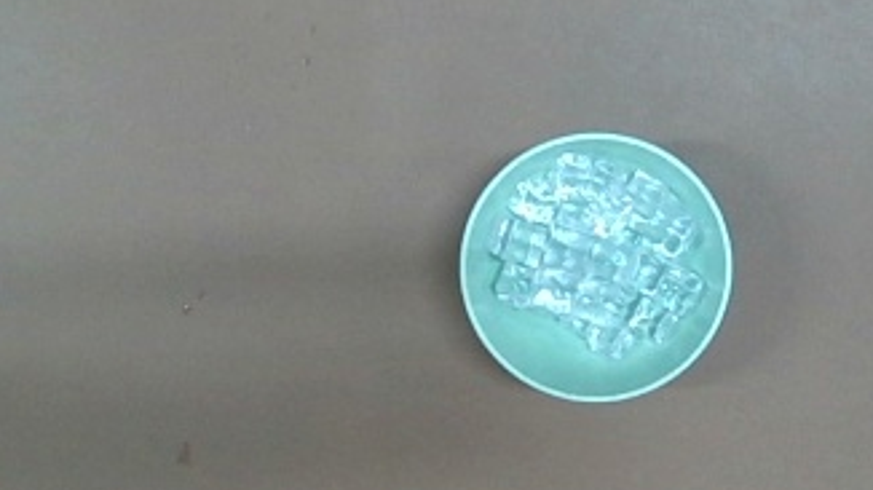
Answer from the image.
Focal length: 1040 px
From this photo, how wide is the small pale-green bowl? (in cm) A rough figure will do. Leave out the unit.
Answer:
14
How much distance separates the camera from the small pale-green bowl? (in cm) A rough figure will do. Leave out the unit.
Answer:
54
